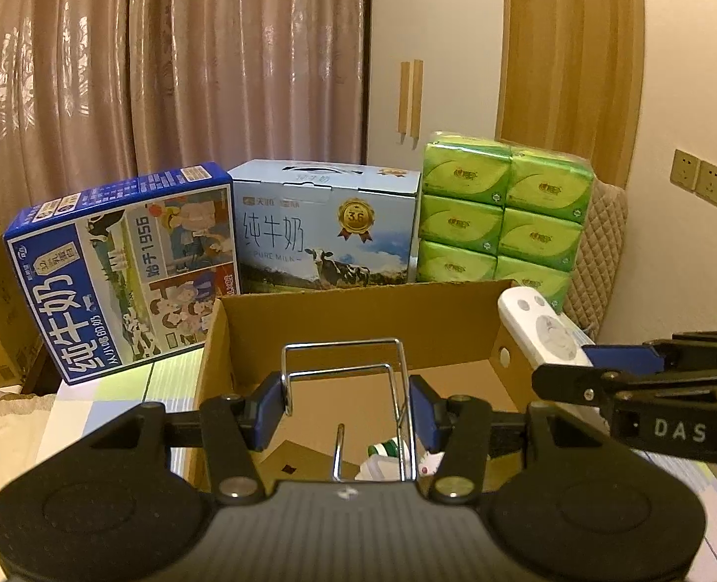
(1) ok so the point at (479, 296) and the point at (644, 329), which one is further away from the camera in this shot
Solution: point at (644, 329)
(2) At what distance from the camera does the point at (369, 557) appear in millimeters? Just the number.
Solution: 44
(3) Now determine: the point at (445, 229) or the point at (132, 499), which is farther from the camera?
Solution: point at (445, 229)
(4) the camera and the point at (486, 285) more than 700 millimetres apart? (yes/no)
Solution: No
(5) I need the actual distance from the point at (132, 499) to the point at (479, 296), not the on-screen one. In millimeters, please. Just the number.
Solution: 403
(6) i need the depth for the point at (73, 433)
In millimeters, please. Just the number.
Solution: 315
